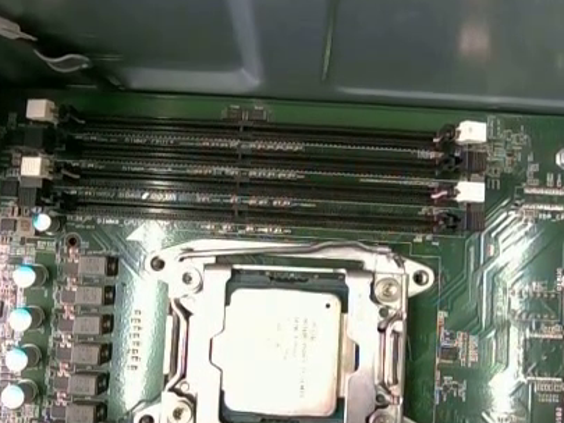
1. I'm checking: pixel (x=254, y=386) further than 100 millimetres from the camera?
Yes
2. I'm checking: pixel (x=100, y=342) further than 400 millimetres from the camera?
No
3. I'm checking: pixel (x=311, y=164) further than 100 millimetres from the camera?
Yes
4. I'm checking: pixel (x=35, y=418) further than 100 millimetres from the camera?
Yes
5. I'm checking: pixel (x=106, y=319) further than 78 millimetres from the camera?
Yes
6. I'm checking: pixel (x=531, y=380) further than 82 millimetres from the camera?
Yes
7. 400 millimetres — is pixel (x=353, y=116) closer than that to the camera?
Yes
